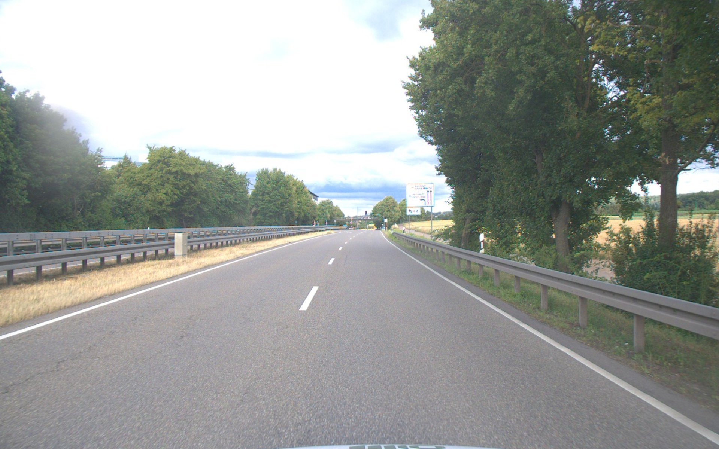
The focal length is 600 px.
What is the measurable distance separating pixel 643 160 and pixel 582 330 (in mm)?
8088

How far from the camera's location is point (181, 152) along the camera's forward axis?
66.9 m

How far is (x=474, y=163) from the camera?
3239cm

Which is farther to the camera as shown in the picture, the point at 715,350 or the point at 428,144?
the point at 428,144

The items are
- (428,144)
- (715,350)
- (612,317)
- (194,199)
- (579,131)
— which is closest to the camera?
(715,350)

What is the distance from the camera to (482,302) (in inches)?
464

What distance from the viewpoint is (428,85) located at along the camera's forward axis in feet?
65.8

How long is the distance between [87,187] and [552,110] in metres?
41.4

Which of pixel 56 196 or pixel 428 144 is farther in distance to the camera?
pixel 56 196

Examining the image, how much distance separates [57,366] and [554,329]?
6586 millimetres

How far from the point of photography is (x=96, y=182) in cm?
4661

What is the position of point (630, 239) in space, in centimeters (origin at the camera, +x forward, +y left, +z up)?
(1301, -571, -38)

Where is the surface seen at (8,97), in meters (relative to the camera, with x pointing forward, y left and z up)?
(30.94, 18.29, 6.02)

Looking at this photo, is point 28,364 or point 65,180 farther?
point 65,180

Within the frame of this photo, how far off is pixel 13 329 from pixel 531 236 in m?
15.8

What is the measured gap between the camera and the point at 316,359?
6781 mm

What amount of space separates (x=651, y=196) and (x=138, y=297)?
10.6 metres

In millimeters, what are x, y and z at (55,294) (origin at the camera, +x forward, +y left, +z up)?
(11583, 5931, -1346)

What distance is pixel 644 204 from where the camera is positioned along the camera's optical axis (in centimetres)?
1555

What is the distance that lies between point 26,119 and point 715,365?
38679mm

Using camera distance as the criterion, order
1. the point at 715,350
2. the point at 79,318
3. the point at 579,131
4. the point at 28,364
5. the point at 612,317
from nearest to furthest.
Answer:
the point at 28,364 → the point at 715,350 → the point at 79,318 → the point at 612,317 → the point at 579,131

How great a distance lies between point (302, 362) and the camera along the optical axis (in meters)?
6.67

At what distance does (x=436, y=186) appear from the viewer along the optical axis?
53.9 m
